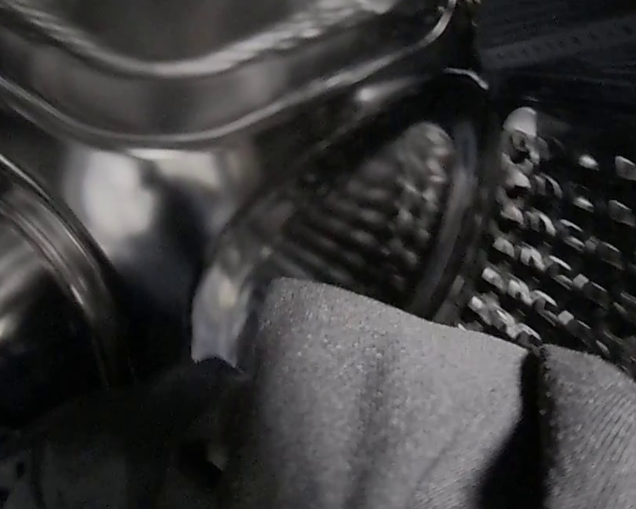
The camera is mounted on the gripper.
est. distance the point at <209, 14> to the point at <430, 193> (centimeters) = 21.3
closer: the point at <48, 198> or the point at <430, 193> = point at <48, 198>
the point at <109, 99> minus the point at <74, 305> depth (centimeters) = -3.6
